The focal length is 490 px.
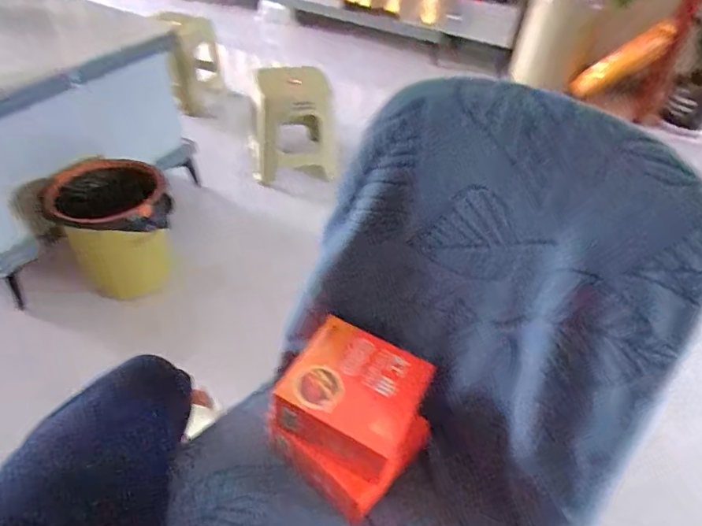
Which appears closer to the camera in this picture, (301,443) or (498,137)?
(498,137)

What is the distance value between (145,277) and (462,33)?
2.12 metres

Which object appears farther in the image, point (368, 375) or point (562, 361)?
point (368, 375)

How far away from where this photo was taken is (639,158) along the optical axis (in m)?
0.37

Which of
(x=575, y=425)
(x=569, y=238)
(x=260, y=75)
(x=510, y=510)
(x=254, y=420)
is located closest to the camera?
(x=569, y=238)

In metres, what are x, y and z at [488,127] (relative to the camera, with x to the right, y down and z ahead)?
(0.121, -0.119, 0.434)

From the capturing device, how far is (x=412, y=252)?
527mm

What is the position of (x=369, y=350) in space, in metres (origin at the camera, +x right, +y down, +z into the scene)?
(0.020, 0.097, 0.550)

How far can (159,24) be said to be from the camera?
1.38 meters

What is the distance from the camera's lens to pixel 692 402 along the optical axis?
2209mm

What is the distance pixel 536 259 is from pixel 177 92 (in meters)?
2.10

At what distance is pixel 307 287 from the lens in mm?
623

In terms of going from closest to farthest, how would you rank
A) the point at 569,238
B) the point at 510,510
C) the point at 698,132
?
the point at 569,238
the point at 510,510
the point at 698,132

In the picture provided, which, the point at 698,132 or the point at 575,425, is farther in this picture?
the point at 698,132

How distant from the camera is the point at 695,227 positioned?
1.180 feet

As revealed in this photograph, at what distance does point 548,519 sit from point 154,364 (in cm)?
47.3

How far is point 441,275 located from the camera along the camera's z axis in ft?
1.70

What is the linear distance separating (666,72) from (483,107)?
2.32 metres

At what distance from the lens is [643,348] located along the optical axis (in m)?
0.40

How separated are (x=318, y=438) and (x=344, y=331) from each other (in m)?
0.12

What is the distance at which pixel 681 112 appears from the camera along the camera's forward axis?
228.7 centimetres

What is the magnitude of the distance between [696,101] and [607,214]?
7.838ft

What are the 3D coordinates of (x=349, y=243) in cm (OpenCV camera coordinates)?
(-0.2, -2.2, 55.4)
